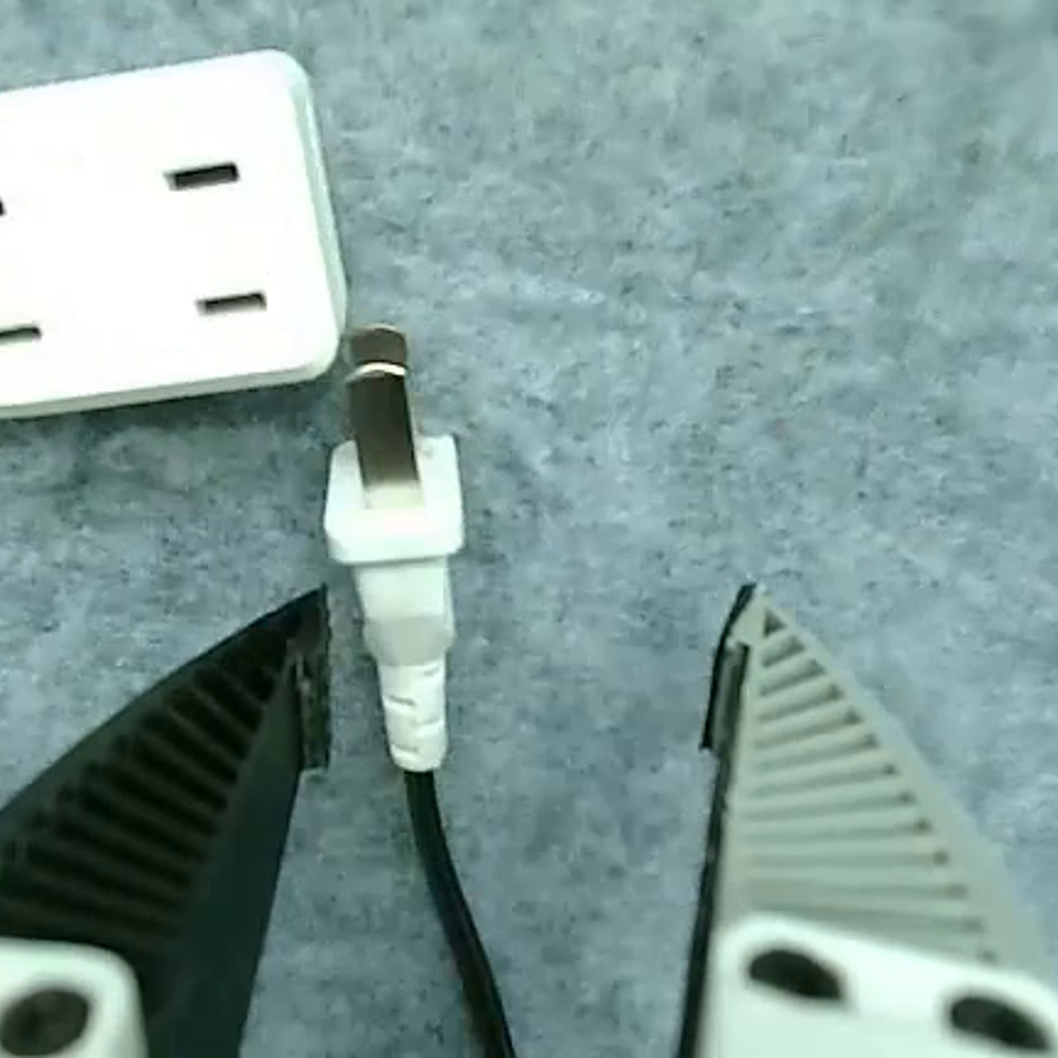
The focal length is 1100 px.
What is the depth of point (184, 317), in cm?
11.5
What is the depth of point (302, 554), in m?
0.144
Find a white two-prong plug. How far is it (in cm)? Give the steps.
Location: (393, 505)
Opposite edges: (331, 549), (459, 549)
Size in the image = 459 - 331 = 128 px
Actual size: about 1.4 cm
Depth = focal length * actual size / size in the image = 1100 * 1.4 / 128 = 12.0 cm
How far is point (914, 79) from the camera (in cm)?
13.5
